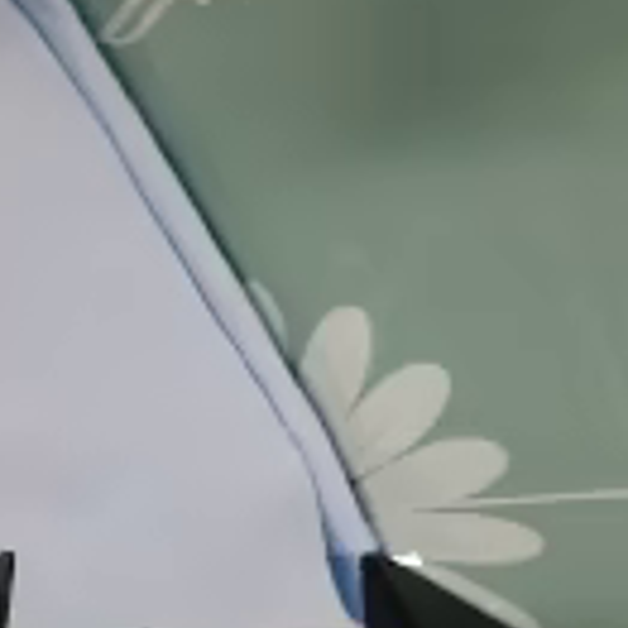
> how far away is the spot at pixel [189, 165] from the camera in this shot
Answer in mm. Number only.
223
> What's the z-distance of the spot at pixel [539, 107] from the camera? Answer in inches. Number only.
7.4
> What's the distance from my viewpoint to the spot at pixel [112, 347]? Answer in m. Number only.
0.258
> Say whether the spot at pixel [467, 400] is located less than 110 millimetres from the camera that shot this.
No
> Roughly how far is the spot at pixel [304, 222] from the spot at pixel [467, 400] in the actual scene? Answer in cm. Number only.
4.7
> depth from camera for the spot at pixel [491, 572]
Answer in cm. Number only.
23.8
